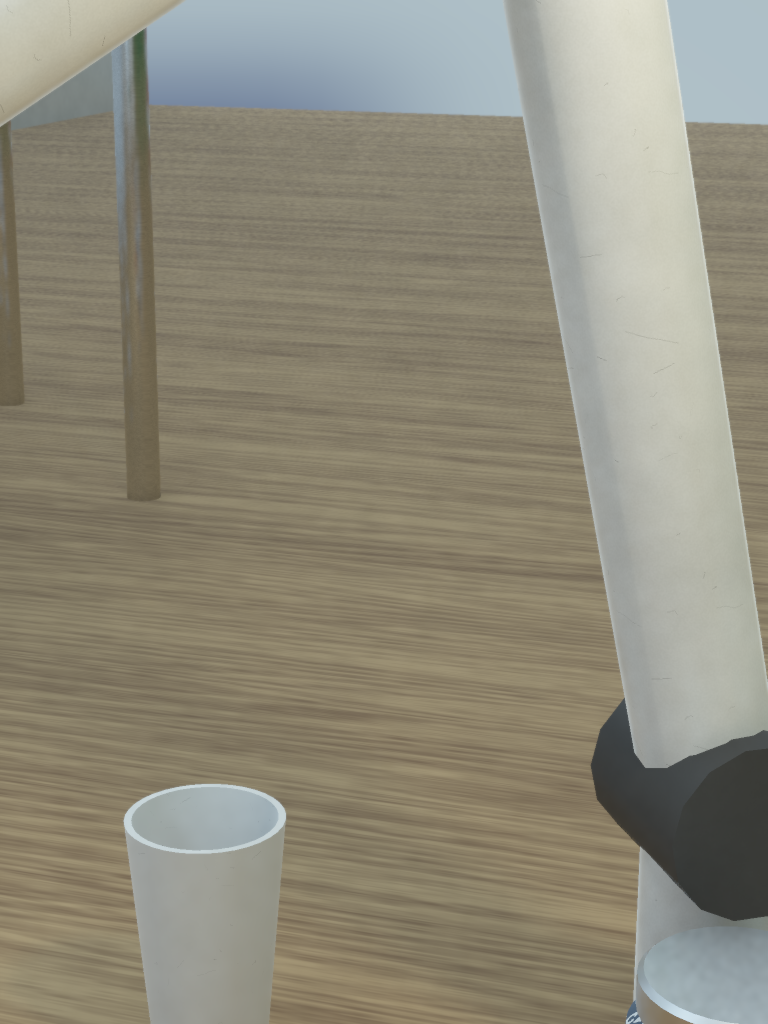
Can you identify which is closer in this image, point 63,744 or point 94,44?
point 94,44

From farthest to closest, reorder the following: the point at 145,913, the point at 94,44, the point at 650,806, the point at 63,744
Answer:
the point at 63,744, the point at 145,913, the point at 650,806, the point at 94,44

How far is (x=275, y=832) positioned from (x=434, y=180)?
3.05 m

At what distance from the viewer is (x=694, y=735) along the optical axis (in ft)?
2.28

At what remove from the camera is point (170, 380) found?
208.1 cm

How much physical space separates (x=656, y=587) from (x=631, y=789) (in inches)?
3.43

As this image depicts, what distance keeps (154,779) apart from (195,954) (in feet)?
1.08

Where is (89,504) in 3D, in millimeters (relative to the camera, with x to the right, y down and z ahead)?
(-243, -6, 1633)

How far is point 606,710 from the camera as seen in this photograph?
120.7 cm

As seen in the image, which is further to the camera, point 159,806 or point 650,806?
point 159,806

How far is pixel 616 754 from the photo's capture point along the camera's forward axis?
2.411 ft

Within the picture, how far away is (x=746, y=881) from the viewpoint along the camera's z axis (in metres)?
0.70

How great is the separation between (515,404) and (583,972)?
1.12 meters

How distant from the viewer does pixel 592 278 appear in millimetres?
641

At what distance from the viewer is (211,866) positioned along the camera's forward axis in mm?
769

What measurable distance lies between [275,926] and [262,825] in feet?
0.14

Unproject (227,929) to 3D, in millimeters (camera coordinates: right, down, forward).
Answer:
(-62, 165, 781)

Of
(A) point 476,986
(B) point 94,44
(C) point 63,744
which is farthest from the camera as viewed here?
(C) point 63,744

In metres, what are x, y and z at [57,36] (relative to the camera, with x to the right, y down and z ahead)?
(-0.090, -0.131, 0.544)

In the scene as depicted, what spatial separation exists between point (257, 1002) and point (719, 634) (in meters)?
0.26

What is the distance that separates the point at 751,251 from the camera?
2.93 m

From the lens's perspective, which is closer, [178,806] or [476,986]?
[178,806]

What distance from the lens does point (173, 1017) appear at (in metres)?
0.80
